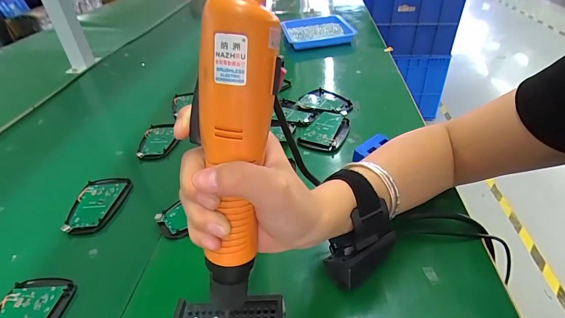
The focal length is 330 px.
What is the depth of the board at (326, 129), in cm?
49.7
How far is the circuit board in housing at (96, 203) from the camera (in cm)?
42.0
